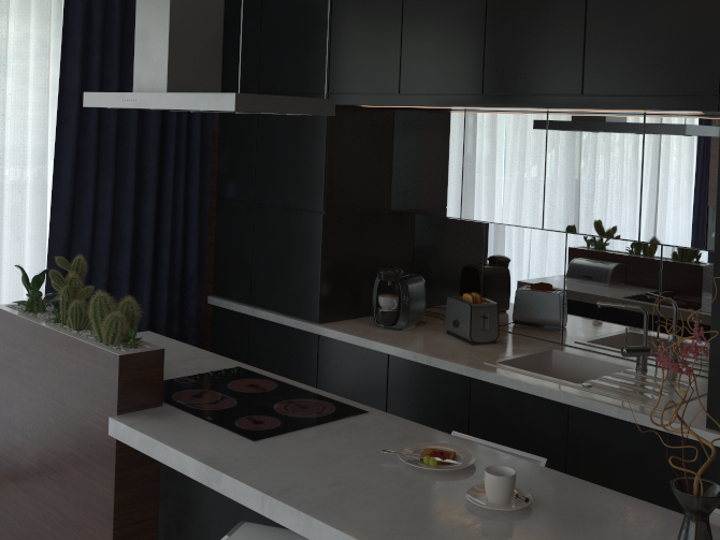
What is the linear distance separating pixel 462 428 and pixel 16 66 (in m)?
2.77

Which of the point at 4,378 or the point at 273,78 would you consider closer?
the point at 4,378

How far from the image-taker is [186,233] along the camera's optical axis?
5.45 metres

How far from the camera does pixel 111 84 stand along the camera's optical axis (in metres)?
4.93

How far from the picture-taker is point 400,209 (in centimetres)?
504

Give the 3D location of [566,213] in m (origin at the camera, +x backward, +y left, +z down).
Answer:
(-4.29, -0.94, -0.26)

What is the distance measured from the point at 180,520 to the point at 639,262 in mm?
2239

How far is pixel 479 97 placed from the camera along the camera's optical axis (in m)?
3.99

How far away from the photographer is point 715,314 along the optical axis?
332 cm

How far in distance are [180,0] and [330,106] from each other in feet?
2.45

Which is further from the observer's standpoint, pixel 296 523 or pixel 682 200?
pixel 682 200

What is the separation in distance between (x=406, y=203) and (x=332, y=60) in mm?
869

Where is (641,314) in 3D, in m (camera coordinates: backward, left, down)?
(-4.28, -1.26, 0.19)

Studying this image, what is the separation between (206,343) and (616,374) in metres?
2.50

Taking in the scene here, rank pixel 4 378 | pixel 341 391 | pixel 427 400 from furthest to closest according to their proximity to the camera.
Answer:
pixel 341 391
pixel 427 400
pixel 4 378

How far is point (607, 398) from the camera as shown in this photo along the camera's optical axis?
3.72 meters

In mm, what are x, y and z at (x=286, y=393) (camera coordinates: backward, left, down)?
(-3624, 272, 452)

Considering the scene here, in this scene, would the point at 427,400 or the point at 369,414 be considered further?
the point at 427,400

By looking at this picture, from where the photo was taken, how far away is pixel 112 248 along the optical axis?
5.15m

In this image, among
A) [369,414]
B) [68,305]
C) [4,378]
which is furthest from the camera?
[4,378]

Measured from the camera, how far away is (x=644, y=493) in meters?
3.60

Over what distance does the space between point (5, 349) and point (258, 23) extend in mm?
2173

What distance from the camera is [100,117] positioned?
4942mm
